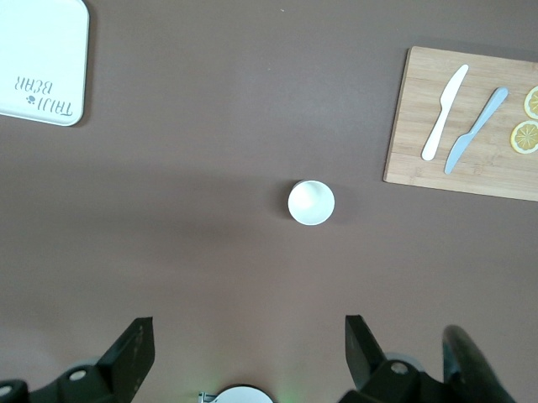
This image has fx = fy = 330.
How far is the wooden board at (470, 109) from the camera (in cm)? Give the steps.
True size ≈ 23.8 cm
Edges: (460, 190), (478, 55)
Size in pixels = √((478 − 460)² + (190 − 55)²) = 136 px
Distance from the camera = focal length × true size / size in pixels = 330 × 23.8 / 136 = 57.8 cm
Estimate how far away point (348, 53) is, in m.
0.570
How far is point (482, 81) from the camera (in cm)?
56.8
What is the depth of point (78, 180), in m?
0.613
